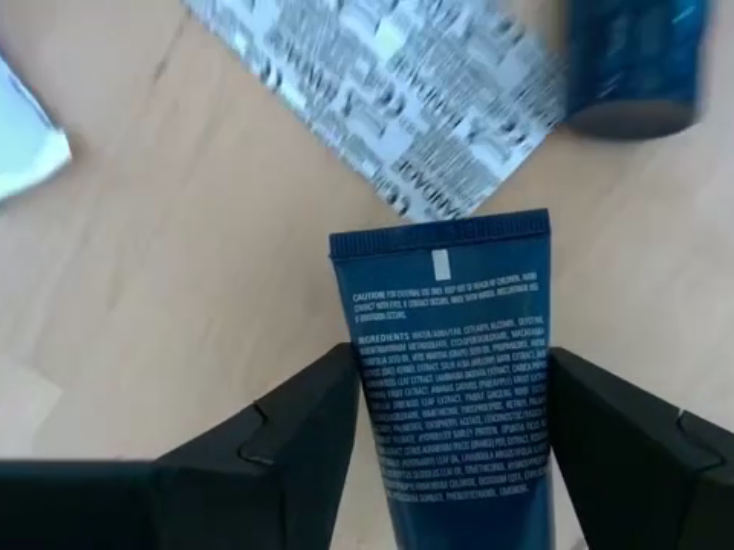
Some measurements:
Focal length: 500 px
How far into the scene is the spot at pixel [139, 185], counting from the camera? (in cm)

13.1 centimetres, roughly.

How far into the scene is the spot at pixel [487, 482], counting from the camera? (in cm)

9.6 centimetres, roughly.

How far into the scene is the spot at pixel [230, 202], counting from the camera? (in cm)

13.0 centimetres, roughly.

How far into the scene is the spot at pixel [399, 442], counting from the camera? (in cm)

9.9 centimetres, roughly.

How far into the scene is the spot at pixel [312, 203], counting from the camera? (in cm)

12.9 centimetres, roughly.

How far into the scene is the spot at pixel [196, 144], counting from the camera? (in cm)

12.9 centimetres, roughly.

